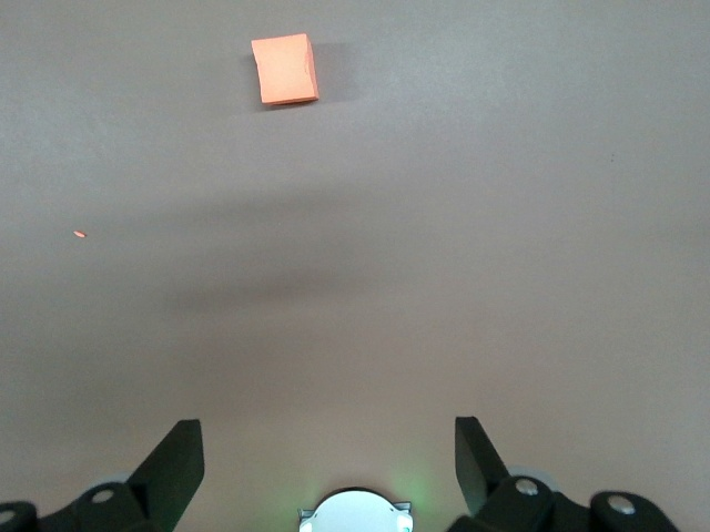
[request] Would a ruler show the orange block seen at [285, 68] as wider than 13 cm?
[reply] No
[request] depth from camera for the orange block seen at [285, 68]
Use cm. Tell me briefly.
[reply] Estimated at 45.6 cm.
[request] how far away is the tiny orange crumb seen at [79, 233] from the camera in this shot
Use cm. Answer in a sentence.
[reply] The tiny orange crumb seen at [79, 233] sits about 56.7 cm away.
